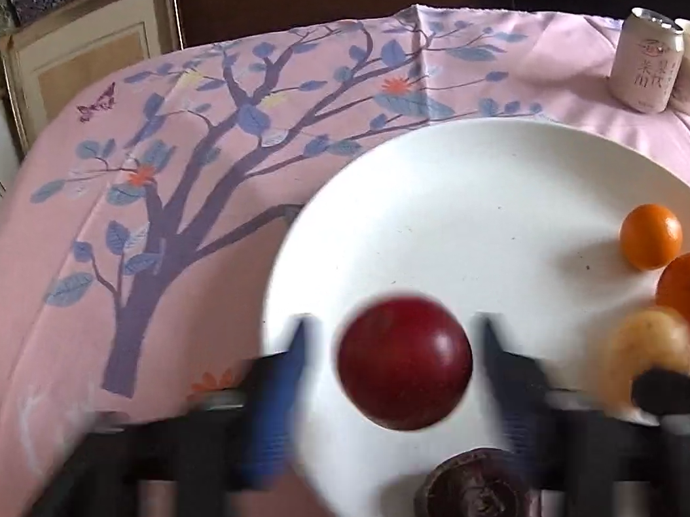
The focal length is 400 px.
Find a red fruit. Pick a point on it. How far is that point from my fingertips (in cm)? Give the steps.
Where the fingertips would meet: at (392, 330), depth ≈ 13.1 cm
Red fruit: at (404, 356), depth ≈ 9.6 cm
Forward = object depth - fingertip depth = 9.6 - 13.1 = -3.5 cm
Right of the fingertips ≈ 0.3 cm
Down from the fingertips ≈ -0.2 cm
Distance = √(forward² + right² + down²) = √((-3.5)² + 0.3² + (-0.2)²) = 3.5 cm
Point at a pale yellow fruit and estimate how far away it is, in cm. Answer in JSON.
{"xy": [647, 338], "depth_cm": 13.8}
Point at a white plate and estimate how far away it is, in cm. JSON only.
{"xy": [502, 217], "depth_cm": 22.6}
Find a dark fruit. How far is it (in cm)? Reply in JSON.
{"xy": [472, 504], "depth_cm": 10.6}
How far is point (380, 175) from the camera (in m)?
0.219
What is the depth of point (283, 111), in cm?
32.6
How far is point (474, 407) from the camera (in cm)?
15.6
